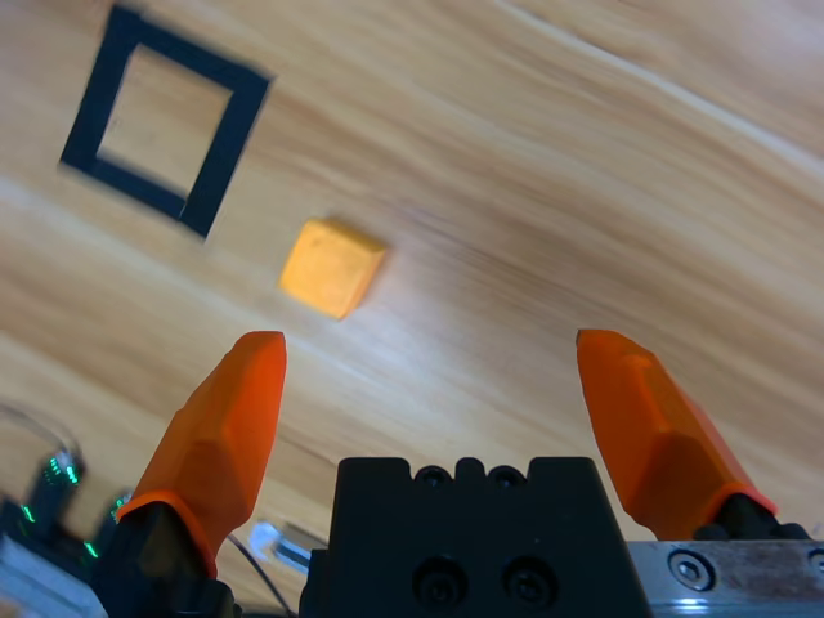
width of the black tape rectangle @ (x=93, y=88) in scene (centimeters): 10.1
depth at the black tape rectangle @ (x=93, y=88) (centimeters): 29.4
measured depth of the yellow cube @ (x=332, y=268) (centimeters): 26.5
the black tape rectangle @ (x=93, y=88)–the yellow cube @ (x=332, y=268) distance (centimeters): 18.5
